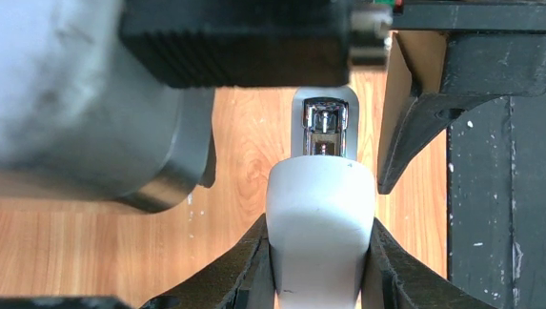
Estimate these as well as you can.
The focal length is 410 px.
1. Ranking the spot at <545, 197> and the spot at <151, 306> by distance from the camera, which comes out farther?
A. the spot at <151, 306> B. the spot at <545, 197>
B
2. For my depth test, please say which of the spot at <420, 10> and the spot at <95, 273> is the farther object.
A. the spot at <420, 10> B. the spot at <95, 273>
B
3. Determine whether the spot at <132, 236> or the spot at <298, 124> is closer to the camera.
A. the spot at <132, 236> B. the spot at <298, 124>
B
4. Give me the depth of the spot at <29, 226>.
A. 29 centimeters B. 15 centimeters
A
